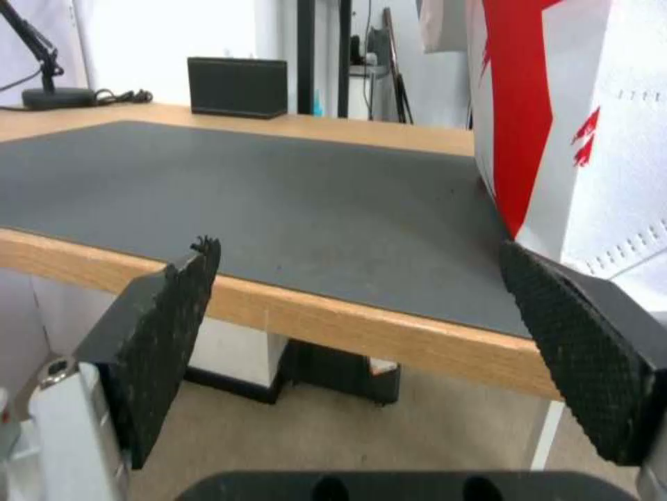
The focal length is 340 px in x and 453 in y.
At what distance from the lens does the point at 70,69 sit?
0.971 meters

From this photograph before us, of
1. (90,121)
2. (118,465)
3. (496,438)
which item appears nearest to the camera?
(118,465)

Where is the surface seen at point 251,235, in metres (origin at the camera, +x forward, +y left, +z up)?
(0.299, 0.072, 0.008)

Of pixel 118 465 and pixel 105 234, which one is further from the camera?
pixel 105 234

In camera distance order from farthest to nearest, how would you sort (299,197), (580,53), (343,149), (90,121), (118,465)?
(90,121), (343,149), (299,197), (580,53), (118,465)

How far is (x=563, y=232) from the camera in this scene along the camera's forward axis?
7.99 inches

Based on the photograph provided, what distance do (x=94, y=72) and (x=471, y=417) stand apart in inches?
57.73

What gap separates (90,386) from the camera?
0.221 ft

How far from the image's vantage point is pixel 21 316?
4.153 feet

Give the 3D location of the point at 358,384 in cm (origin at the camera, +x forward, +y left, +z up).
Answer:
(118.4, -8.7, -35.9)

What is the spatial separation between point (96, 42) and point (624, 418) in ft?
4.135

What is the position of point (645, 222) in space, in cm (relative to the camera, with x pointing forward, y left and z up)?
(18.8, -17.6, 1.1)

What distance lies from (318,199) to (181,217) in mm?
140

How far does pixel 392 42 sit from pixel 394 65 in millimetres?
139

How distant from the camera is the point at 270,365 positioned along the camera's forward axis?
3.807ft

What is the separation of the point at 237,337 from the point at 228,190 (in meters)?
0.836

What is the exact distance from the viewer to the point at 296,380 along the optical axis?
122.9 centimetres

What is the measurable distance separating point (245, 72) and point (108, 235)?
54.9 centimetres

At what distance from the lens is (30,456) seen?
0.061 m

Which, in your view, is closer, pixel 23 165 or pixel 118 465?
pixel 118 465

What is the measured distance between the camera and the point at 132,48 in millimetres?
950

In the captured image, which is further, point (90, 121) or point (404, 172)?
point (90, 121)

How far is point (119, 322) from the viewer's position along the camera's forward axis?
8.1 centimetres
